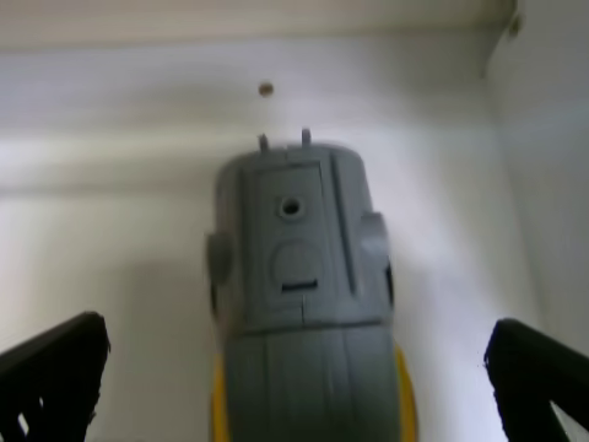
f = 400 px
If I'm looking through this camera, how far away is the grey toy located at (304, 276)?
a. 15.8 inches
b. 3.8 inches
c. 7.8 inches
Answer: b. 3.8 inches
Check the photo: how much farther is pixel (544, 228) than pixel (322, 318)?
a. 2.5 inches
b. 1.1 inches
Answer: a. 2.5 inches
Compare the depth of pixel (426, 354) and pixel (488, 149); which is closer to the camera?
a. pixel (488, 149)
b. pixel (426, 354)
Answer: b. pixel (426, 354)
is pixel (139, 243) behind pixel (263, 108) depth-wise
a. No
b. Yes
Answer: a. No
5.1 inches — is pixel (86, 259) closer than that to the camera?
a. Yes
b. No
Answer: b. No
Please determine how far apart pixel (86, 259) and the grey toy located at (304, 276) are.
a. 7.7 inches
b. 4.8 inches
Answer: b. 4.8 inches
